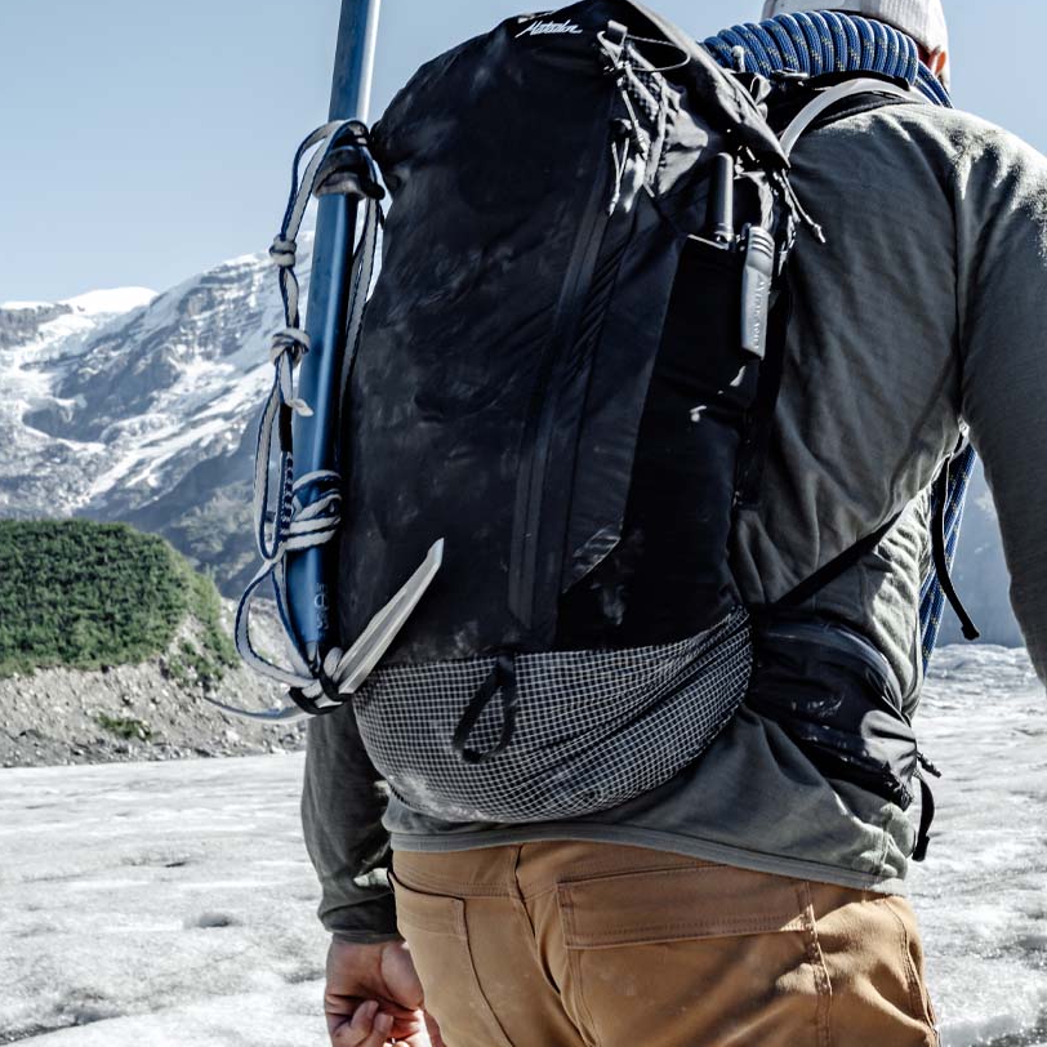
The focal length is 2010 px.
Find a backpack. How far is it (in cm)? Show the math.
Pixel: (561, 413)
Edge pixels: (503, 819), (619, 0)
Apparent size = sqrt((619 - 503)^2 + (819 - 0)^2) = 827 px
True size ≈ 51.5 cm
Distance = focal length * true size / apparent size = 2010 * 51.5 / 827 = 125.2 cm
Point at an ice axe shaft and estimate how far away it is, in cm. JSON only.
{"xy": [338, 236], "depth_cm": 146.4}
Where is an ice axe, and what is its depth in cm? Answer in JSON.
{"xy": [324, 352], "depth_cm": 143.2}
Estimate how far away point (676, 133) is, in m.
1.284
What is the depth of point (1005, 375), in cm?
127.0
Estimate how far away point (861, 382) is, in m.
1.291
